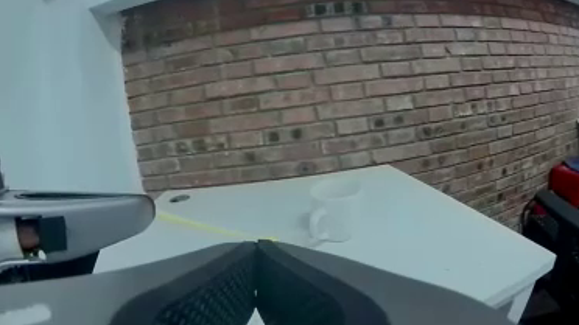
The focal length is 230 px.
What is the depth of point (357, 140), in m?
0.767
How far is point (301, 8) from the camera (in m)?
0.739
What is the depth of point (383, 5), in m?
0.721
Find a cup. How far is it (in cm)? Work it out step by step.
Position in the image: (341, 218)
Opposite edges: (312, 209), (357, 209)
Span in pixels = 357 - 312 = 45 px
True span ~ 7.8 cm
Depth = focal length * true span / span in pixels = 230 * 7.8 / 45 = 39.9 cm
